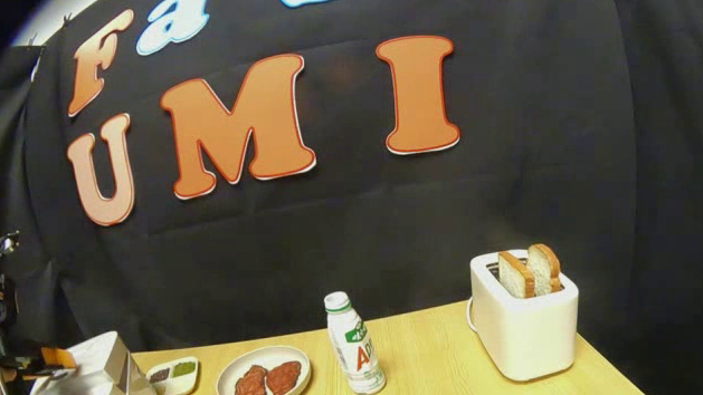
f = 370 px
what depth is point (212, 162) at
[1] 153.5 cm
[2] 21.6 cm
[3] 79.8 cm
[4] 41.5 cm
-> [3]
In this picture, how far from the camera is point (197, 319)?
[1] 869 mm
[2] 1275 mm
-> [1]
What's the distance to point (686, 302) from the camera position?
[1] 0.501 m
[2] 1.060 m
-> [1]
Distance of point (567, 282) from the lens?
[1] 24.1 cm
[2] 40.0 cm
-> [2]
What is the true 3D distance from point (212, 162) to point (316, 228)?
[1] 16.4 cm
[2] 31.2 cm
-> [2]
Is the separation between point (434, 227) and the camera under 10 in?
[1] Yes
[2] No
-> [2]
